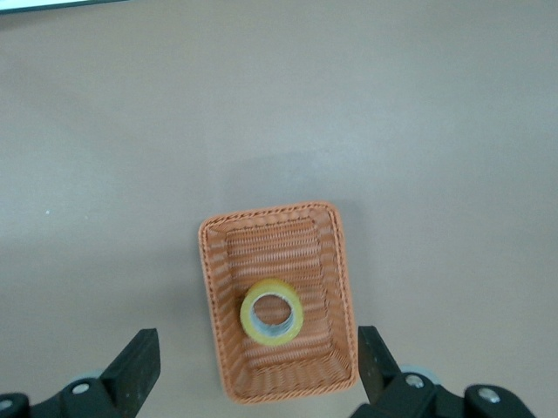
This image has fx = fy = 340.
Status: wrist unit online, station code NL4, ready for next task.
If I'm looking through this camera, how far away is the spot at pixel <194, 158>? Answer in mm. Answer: 625
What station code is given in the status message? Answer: Station code NL4
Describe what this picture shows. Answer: A roll of yellow tape lies in a brown woven basket on a plain grey surface, with two black gripper fingers at the bottom edge.
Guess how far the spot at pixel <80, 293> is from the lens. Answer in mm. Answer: 643
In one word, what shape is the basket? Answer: Rectangular
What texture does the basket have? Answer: It has a woven, wicker-like texture.
